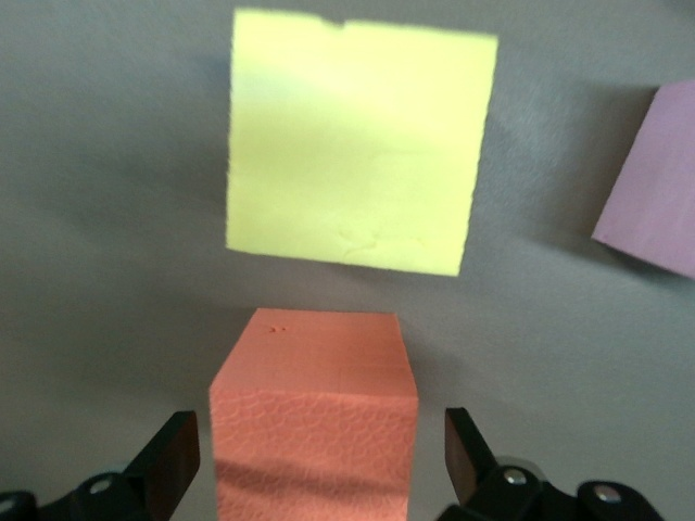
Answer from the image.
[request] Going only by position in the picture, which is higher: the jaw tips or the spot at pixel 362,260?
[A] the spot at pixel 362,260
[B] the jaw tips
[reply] [A]
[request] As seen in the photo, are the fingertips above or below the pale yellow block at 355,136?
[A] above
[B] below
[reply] [B]
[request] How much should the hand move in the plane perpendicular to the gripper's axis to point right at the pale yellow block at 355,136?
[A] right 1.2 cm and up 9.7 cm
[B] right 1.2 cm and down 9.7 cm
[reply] [A]
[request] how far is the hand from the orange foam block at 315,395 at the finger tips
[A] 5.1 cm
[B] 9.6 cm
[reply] [A]
